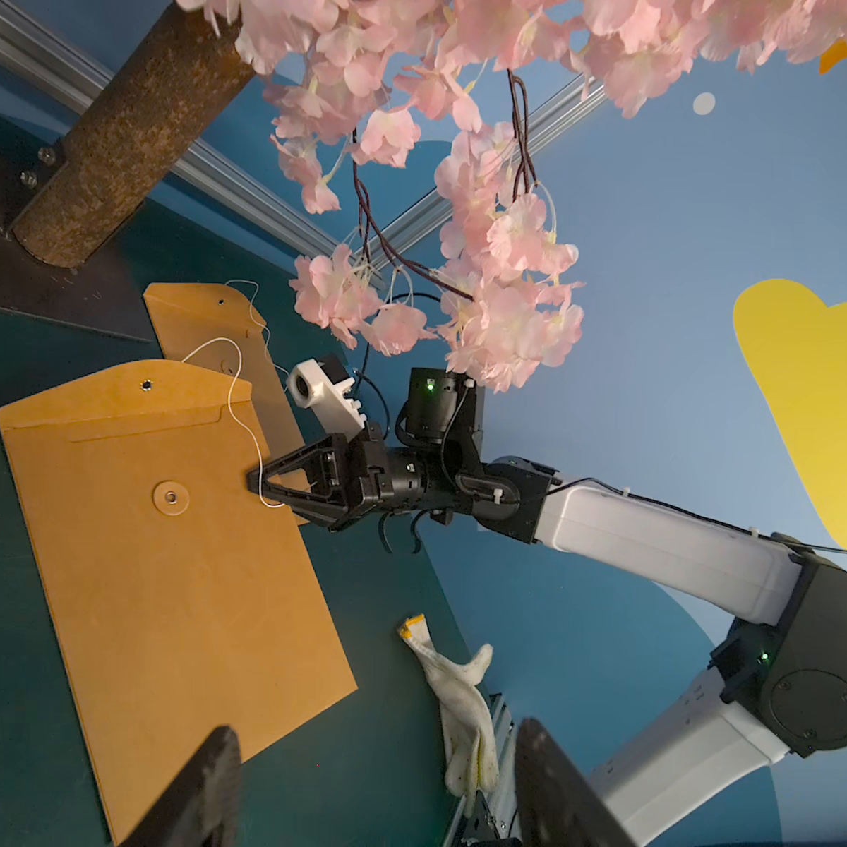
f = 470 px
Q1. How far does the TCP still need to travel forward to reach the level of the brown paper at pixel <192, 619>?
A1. ~19.7 centimeters.

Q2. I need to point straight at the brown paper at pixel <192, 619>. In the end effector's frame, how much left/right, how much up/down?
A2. Left by 13.5 centimeters / down by 16.4 centimeters.

